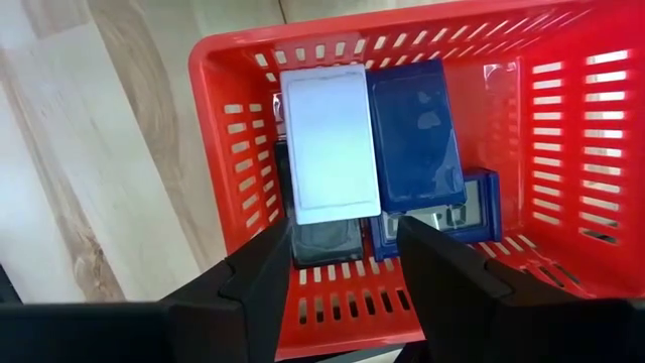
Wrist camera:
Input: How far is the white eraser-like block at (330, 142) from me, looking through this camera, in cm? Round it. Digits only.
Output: 13
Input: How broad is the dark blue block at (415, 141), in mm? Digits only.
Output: 33
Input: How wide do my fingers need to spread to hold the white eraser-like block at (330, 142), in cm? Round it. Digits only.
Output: 3
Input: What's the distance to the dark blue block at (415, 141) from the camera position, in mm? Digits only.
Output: 136
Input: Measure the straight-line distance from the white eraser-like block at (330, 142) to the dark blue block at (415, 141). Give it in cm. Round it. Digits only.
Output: 4
